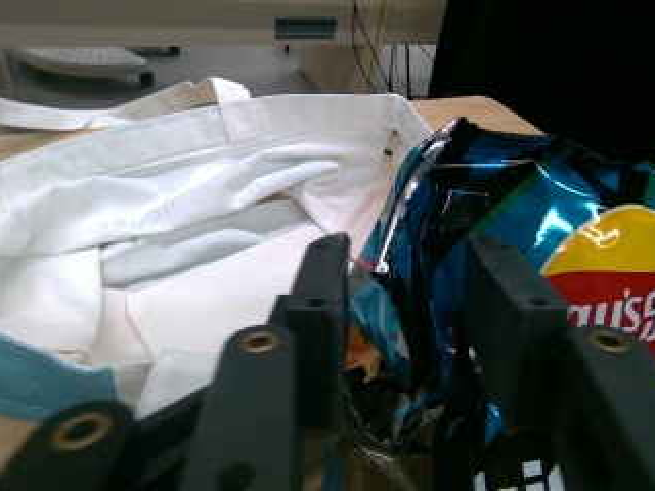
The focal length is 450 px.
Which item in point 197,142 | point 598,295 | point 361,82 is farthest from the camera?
point 361,82

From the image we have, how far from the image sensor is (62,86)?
5.403 ft

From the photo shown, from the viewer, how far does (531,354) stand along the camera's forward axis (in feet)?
0.248

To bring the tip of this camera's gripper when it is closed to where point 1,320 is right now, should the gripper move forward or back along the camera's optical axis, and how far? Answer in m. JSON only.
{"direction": "forward", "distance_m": 0.128}

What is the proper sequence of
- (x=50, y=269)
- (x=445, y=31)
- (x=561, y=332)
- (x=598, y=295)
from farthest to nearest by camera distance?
(x=445, y=31), (x=50, y=269), (x=598, y=295), (x=561, y=332)

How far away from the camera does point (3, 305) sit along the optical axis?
9.63 inches

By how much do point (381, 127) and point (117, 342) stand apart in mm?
223

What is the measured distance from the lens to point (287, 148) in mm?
336

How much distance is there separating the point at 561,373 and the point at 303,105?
29.1 cm

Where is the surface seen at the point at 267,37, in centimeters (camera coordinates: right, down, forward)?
(-18.5, -64.7, 139.7)

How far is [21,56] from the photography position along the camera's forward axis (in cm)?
158.4

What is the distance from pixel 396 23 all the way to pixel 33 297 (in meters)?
1.546

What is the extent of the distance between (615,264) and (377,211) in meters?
0.238

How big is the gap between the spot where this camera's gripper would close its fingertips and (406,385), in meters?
0.036

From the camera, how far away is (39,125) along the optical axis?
1.334 feet

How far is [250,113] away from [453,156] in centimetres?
23.5

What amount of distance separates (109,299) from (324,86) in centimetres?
174.5

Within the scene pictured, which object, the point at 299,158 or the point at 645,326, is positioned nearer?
the point at 645,326

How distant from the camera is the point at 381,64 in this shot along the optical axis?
66.52 inches

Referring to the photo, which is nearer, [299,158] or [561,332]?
[561,332]

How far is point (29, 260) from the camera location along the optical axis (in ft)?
0.902

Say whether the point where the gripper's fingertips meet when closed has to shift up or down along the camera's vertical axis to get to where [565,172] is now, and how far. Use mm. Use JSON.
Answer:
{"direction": "up", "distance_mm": 29}

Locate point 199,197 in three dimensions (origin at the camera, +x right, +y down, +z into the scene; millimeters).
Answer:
(-90, -34, 324)

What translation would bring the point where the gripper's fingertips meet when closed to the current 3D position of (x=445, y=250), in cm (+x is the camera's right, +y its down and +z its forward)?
(1.4, -0.6, 1.0)

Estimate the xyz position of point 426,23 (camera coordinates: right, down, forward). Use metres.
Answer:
(0.358, -0.798, 1.564)

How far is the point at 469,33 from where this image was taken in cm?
138.4

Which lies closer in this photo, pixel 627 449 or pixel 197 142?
pixel 627 449
